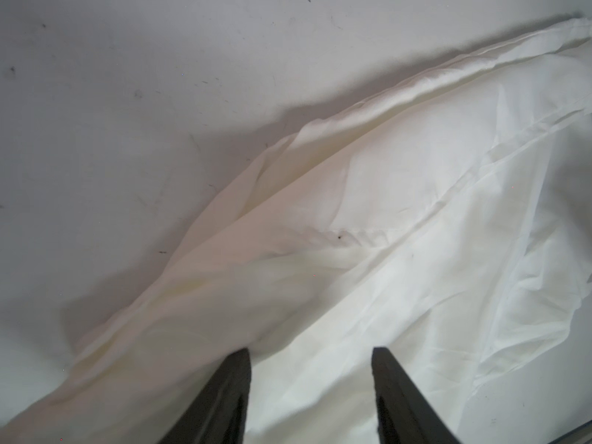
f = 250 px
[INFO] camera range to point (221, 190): 14.1 centimeters
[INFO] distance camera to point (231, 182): 14.2 centimeters
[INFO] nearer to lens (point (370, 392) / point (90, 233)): Point (90, 233)
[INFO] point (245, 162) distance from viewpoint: 14.3 centimeters
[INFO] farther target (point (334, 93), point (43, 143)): Point (334, 93)
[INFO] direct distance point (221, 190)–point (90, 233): 6.1 centimeters
